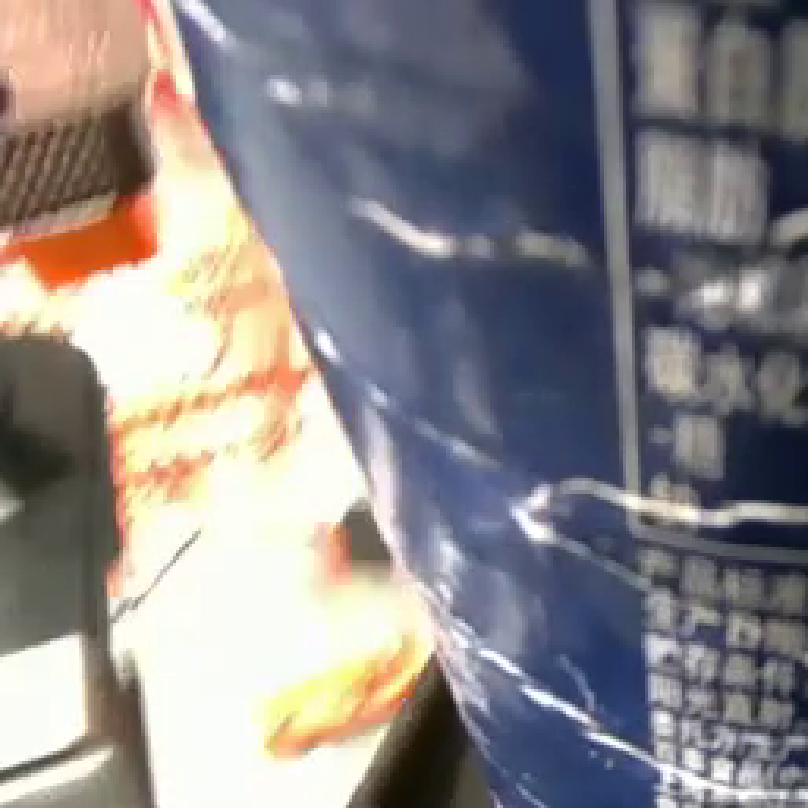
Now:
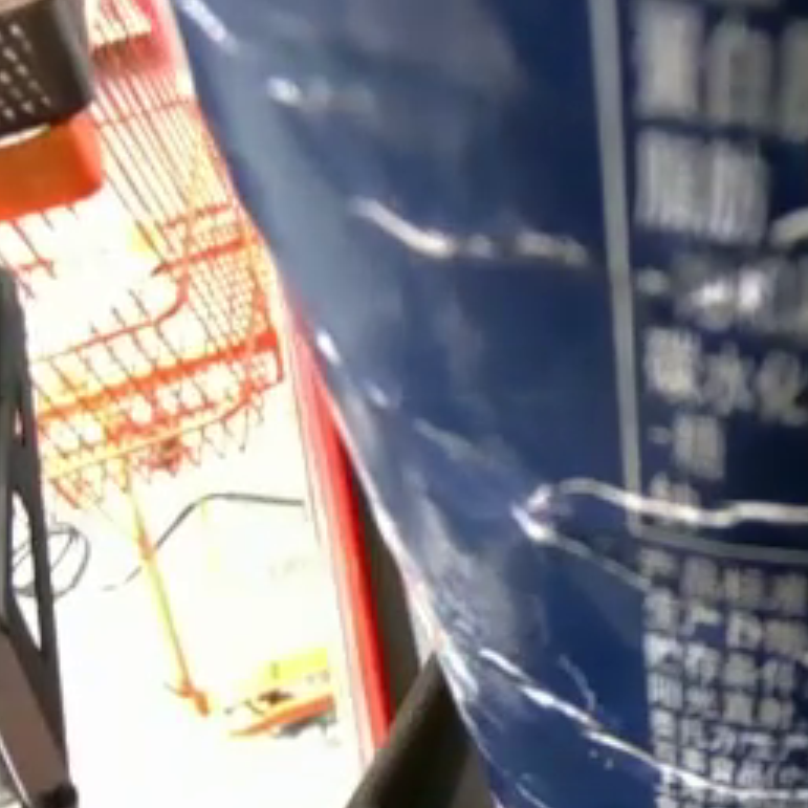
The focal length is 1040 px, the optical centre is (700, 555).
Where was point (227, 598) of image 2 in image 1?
[235, 623]
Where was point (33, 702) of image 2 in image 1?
[136, 739]
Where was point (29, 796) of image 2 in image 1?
out of view
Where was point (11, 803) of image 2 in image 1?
out of view
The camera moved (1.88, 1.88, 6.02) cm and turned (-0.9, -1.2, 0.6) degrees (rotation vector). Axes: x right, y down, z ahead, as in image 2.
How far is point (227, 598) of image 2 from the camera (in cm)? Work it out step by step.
Same point in image 1: (235, 623)
Lens distortion: small
Without the rotation = (235, 623) rotated by (0.9, 1.2, -0.6) degrees = (262, 611)
Parallax in x = 262 − 227 = 35 px
Pixels from centre = 262 − 700 = -438 px
Depth = (focal length × move right − pixels from centre × move ahead) ÷ parallax = (1040 × 1.88 − (-438) × 6.02) ÷ 35 = (1955.2 − (-2636.76)) ÷ 35 = 4591.96 ÷ 35 = 131.2 cm
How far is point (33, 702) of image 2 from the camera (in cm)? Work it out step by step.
Same point in image 1: (136, 739)
Lens distortion: small
Without the rotation = (136, 739) rotated by (0.9, 1.2, -0.6) degrees = (167, 726)
Parallax in x = 167 − 33 = 134 px
Pixels from centre = 167 − 700 = -533 px
Depth = (focal length × move right − pixels from centre × move ahead) ÷ parallax = (1040 × 1.88 − (-533) × 6.02) ÷ 134 = (1955.2 − (-3208.66)) ÷ 134 = 5163.86 ÷ 134 = 38.5 cm
